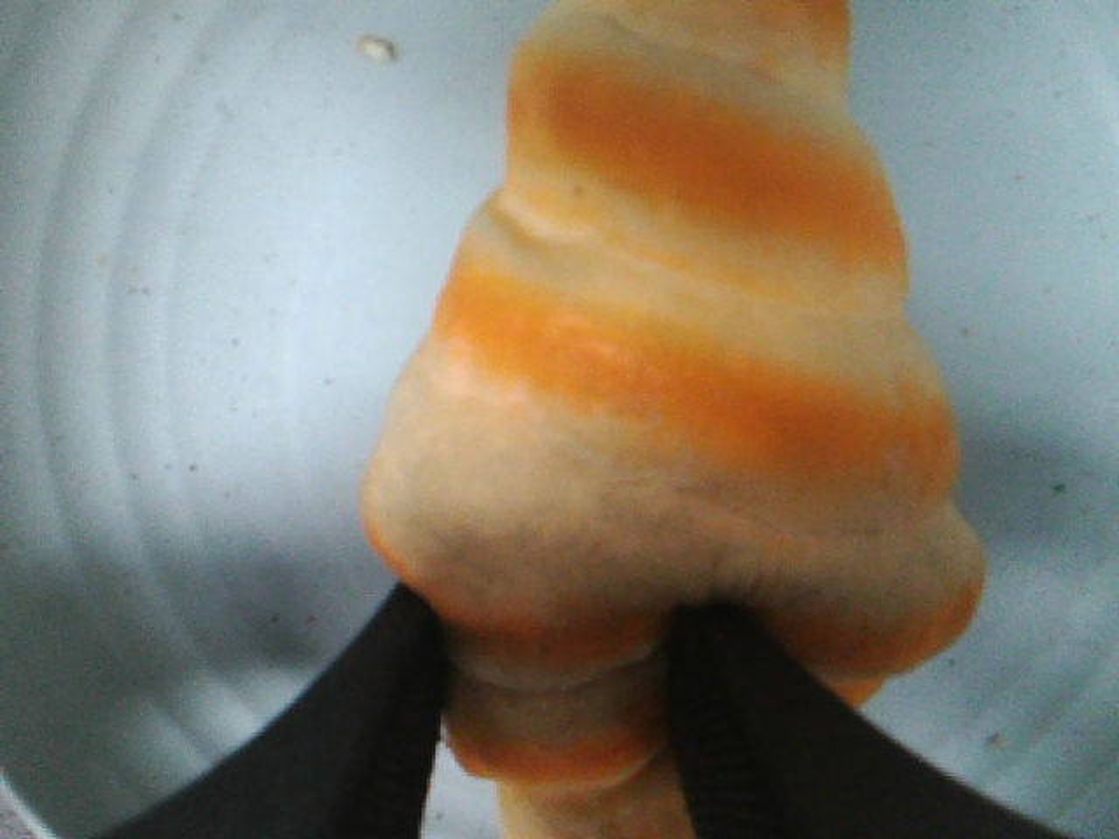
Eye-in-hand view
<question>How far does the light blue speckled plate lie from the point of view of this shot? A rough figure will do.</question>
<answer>Close to 119 mm.</answer>
